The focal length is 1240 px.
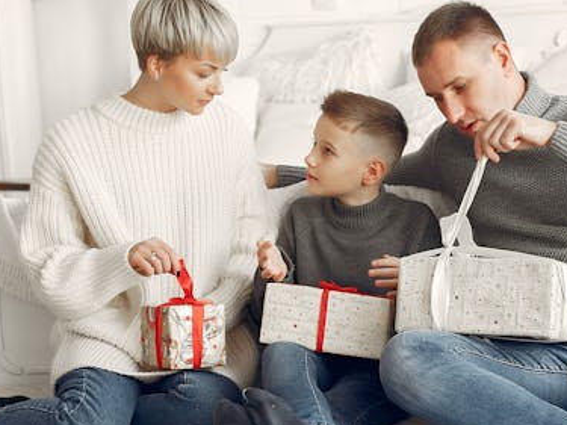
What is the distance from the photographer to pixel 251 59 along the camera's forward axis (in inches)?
161

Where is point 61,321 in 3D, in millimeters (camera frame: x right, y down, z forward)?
(-429, 211, 2425)

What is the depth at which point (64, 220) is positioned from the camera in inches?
92.5

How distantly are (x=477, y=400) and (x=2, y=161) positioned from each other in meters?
2.96

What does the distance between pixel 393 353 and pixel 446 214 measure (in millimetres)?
503

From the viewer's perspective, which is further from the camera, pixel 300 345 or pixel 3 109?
pixel 3 109

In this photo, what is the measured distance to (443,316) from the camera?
6.60ft

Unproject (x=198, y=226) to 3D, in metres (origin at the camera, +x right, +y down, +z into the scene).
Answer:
(-0.16, 0.03, 2.38)

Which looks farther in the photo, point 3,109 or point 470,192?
point 3,109

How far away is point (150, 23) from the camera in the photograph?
7.35 ft

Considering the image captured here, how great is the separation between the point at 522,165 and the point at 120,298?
792 mm

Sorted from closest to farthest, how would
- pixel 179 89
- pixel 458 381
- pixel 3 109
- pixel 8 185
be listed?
1. pixel 458 381
2. pixel 179 89
3. pixel 8 185
4. pixel 3 109

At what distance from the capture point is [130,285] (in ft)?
7.35

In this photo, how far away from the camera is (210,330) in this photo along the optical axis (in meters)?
2.17

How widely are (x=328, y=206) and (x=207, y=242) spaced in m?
0.24

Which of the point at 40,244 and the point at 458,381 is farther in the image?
the point at 40,244

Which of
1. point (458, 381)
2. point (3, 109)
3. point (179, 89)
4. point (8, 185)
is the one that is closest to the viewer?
point (458, 381)

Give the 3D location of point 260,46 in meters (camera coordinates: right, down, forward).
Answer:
(-0.07, -0.55, 4.15)

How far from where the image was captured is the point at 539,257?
6.38ft

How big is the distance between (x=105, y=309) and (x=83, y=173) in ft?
0.84

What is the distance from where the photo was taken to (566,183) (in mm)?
2100

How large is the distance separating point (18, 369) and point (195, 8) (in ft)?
3.42

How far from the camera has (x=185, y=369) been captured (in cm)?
222
